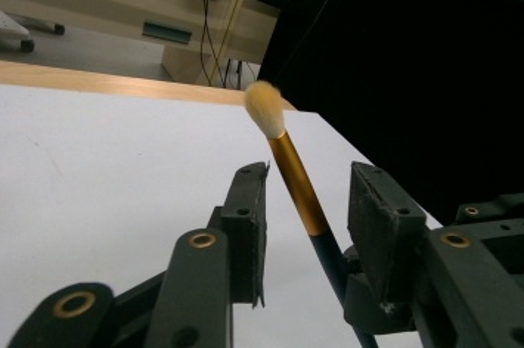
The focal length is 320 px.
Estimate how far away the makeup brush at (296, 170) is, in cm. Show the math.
Actual span ≈ 6.3 cm
Endpoints: (254, 82), (347, 275)
Apparent span = sqrt((347 - 254)^2 + (275 - 82)^2) = 214 px
Distance from the camera = focal length * actual span / apparent span = 320 * 6.3 / 214 = 9.4 cm
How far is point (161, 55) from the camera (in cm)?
207.6
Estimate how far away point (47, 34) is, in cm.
168.3
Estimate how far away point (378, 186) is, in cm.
9.0
